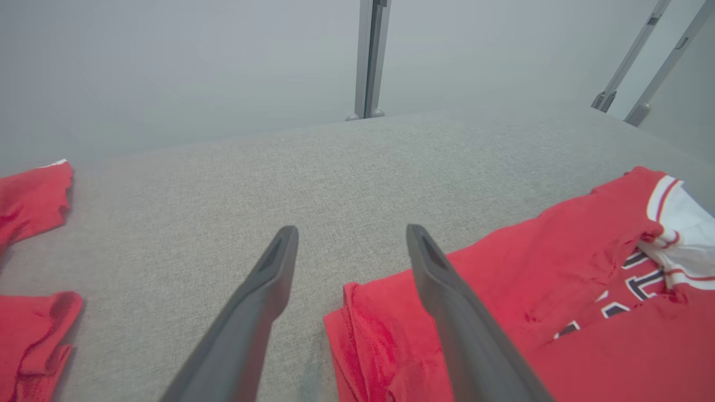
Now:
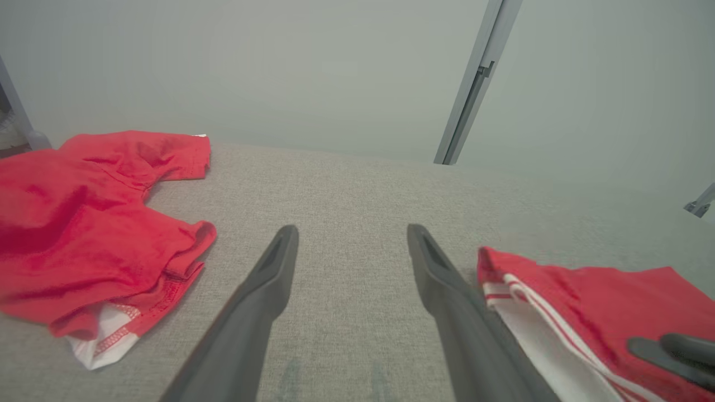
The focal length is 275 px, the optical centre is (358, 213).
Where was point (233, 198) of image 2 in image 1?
[102, 241]
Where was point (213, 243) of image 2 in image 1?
[81, 312]
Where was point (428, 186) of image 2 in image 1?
[335, 155]
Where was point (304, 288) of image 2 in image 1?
[198, 335]
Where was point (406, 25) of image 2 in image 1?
out of view
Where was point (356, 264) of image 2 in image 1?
hidden
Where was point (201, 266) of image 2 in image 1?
[68, 349]
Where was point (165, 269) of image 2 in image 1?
[20, 372]
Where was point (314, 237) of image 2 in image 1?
[205, 264]
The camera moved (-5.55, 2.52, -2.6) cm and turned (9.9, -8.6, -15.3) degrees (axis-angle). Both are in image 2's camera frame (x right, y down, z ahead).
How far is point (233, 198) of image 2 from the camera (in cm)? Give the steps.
Match in image 1: (102, 241)
Lens distortion: too large to triangulate
Depth by eye ~ 26.5 cm
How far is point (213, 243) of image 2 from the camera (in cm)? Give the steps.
Match in image 1: (81, 312)
Lens distortion: too large to triangulate
Depth by eye ~ 21.2 cm
